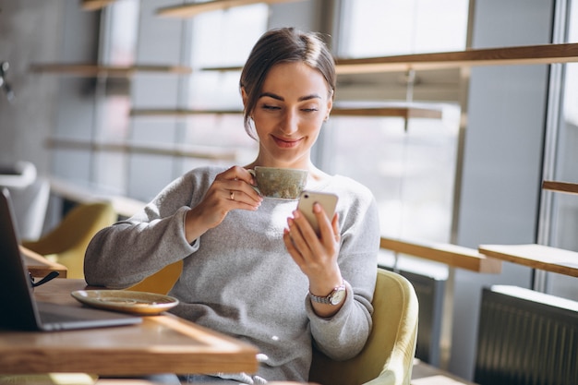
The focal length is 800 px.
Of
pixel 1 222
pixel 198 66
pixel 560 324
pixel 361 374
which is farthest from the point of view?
pixel 198 66

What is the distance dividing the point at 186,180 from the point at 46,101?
231 inches

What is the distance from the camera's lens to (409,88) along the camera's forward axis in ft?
10.0

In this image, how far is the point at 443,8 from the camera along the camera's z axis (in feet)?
11.4

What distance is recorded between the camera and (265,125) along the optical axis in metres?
1.93

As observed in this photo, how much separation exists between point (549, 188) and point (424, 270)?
138 centimetres

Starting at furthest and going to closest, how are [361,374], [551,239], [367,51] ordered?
1. [367,51]
2. [551,239]
3. [361,374]

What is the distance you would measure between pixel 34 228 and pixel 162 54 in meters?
1.64

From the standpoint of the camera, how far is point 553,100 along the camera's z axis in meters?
2.90

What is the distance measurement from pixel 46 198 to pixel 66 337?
5.32 meters

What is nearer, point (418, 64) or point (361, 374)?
point (361, 374)

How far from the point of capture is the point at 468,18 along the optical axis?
315 cm

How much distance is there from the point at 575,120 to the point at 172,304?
5.93ft

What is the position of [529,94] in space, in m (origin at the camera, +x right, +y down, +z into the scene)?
(0.89, -0.36, 2.96)

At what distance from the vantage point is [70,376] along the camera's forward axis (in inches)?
89.6

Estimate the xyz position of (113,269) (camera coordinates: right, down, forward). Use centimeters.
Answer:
(-41, 18, 184)

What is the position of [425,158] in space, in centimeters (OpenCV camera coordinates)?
(60, -15, 353)

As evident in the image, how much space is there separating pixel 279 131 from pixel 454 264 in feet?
3.15

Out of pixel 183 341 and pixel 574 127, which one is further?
pixel 574 127

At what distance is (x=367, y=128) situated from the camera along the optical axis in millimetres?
3938

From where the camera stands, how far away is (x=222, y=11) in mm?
5090

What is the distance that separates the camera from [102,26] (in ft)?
24.2

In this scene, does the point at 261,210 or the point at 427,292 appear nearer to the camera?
the point at 261,210
